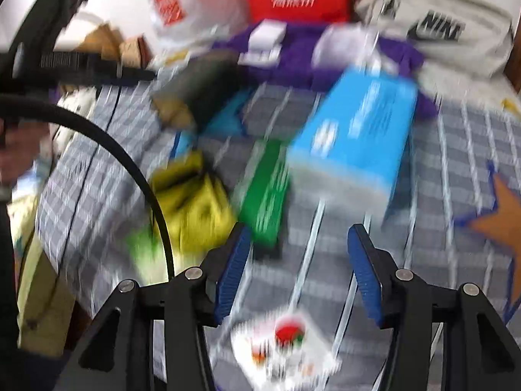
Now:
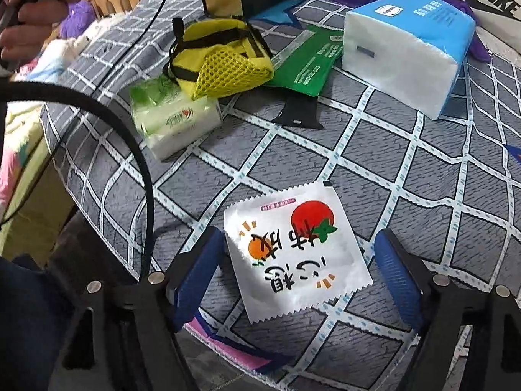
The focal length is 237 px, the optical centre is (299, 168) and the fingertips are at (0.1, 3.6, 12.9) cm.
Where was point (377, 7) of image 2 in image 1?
[315, 130]
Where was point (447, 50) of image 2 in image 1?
[382, 174]
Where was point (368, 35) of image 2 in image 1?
[309, 172]
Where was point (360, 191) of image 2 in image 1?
[321, 307]
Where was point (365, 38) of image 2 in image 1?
[307, 174]
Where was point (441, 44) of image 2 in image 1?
[377, 168]
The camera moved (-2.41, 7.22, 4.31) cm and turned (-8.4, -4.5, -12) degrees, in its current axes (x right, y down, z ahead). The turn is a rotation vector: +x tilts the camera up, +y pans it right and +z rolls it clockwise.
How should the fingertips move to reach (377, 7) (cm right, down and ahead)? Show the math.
Same point in image 1: (315, 130)
Lens distortion: too large to triangulate
Estimated depth: about 14.1 cm
Right of the camera: about 5.9 cm
Down from the camera: about -12.1 cm
From the fingertips = (right, down, depth) - fingertips = (5.9, -12.1, 14.1) - (0.1, 3.6, 12.9) = (5.8, -15.7, 1.2) cm
Between the fingers? no
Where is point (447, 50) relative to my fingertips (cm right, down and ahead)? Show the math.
Same point in image 1: (382, 174)
Lens distortion: too large to triangulate
Estimated depth: about 11.6 cm
Right of the camera: about 9.6 cm
Down from the camera: about -7.6 cm
From the fingertips = (right, down, depth) - fingertips = (9.6, -7.6, 11.6) - (0.1, 3.6, 12.9) = (9.5, -11.2, -1.3) cm
Between the fingers? no
